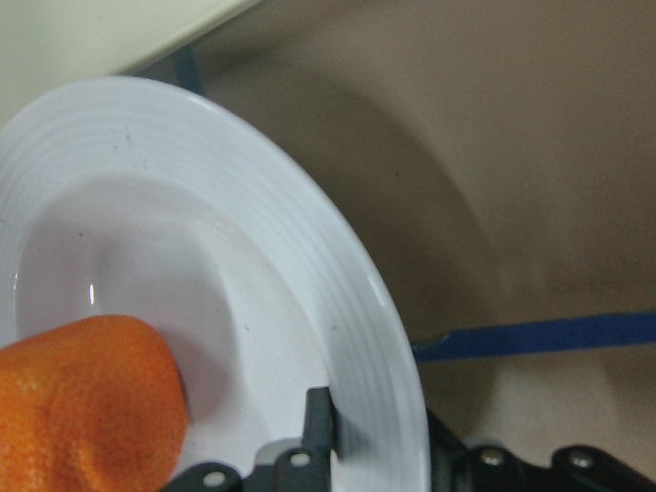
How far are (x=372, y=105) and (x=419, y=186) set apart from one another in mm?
28

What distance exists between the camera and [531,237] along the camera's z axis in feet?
0.443

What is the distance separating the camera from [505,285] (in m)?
0.141

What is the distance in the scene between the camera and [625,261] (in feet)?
0.415

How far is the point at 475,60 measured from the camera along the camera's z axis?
130 mm

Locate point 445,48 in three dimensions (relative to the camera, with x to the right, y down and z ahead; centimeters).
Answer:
(3.2, -5.5, 13.2)

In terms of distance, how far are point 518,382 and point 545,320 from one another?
0.074ft

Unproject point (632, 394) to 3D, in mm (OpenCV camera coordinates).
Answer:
(86, 42, 134)

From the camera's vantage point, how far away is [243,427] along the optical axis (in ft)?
0.613

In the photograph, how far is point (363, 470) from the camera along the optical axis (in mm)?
127

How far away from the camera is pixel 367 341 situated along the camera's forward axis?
0.127 metres

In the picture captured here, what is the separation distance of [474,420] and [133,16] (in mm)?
184

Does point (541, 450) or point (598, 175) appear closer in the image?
point (598, 175)

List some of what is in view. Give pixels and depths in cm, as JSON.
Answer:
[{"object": "orange", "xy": [87, 405], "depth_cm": 14.5}]

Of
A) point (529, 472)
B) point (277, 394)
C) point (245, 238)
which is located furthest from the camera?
point (277, 394)

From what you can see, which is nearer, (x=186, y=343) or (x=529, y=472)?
(x=529, y=472)

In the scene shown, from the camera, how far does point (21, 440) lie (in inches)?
5.36

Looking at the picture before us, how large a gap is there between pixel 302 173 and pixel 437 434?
74 millimetres
